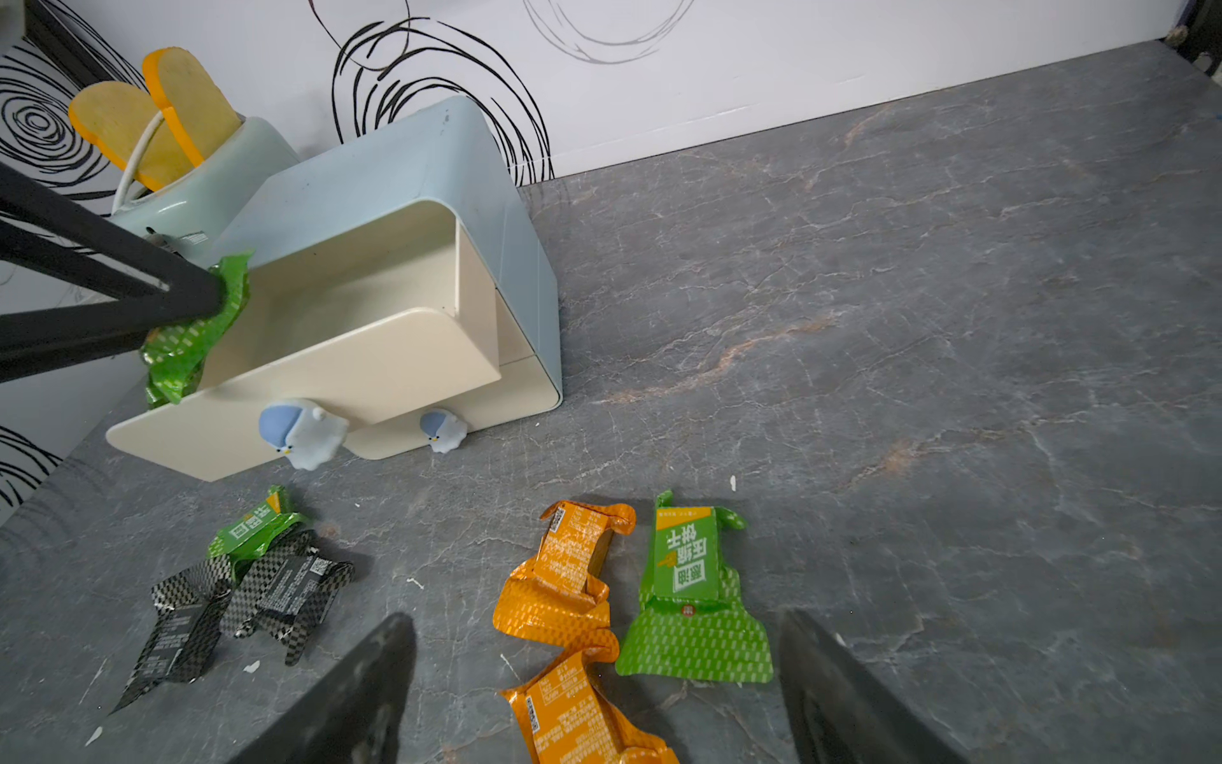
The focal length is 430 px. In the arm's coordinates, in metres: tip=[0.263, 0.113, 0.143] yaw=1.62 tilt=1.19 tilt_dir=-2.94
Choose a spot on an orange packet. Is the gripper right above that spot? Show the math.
Orange packet: at (554, 606)
Going straight down, the gripper lands at: (702, 697)
Gap right in the image ≈ -0.067 m
Gap up in the image ≈ 0.036 m
Image right, in the arm's axes = (cos(yaw), sin(yaw)) = (cos(1.62), sin(1.62)) = (-0.049, 0.999)
Image up, in the arm's axes = (-sin(yaw), cos(yaw)) = (-0.999, -0.049)
Move = gap right × image right + gap up × image up = -0.067 × (-0.049, 0.999) + 0.036 × (-0.999, -0.049) = (-0.033, -0.069) m
Goal = tip + move = (0.263, 0.113) + (-0.033, -0.069) = (0.230, 0.044) m
Length of the move = √((-0.033)² + (-0.069)²) = 0.076 m
Lined up (within 0.02 m)? 0.076 ≥ 0.02, so no
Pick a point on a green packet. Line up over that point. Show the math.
Green packet: at (694, 632)
Going straight down, the gripper lands at: (702, 697)
Gap right in the image ≈ 0.002 m
Gap up in the image ≈ 0.022 m
Image right, in the arm's axes = (cos(yaw), sin(yaw)) = (cos(1.62), sin(1.62)) = (-0.049, 0.999)
Image up, in the arm's axes = (-sin(yaw), cos(yaw)) = (-0.999, -0.049)
Move = gap right × image right + gap up × image up = 0.002 × (-0.049, 0.999) + 0.022 × (-0.999, -0.049) = (-0.022, 0.001) m
Goal = tip + move = (0.263, 0.113) + (-0.022, 0.001) = (0.241, 0.114) m
Length of the move = √((-0.022)² + 0.001²) = 0.022 m
Lined up before moving (within 0.02 m)? 0.022 ≥ 0.02, so no
